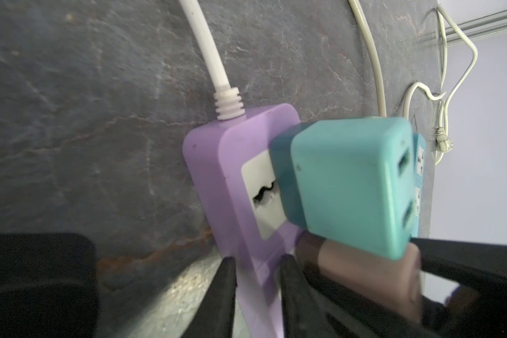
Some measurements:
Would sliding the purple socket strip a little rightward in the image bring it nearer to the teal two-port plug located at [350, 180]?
yes
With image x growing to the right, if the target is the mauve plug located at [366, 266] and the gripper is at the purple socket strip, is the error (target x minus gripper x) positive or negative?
positive
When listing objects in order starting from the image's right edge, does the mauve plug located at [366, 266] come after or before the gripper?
before
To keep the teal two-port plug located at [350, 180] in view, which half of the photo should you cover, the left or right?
left
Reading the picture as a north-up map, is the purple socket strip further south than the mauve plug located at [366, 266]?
no
